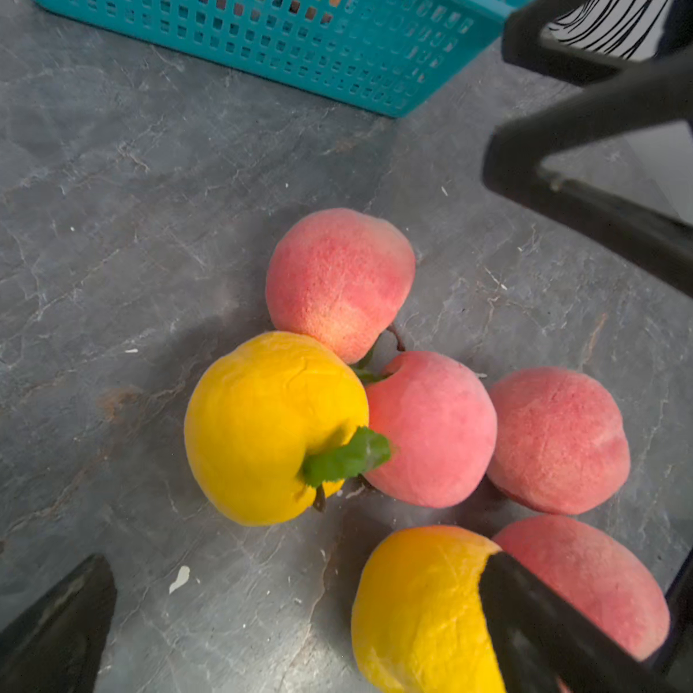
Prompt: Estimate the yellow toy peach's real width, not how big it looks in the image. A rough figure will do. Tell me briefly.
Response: Around 3 in across.

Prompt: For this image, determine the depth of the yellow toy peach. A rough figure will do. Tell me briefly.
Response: Around 6 in.

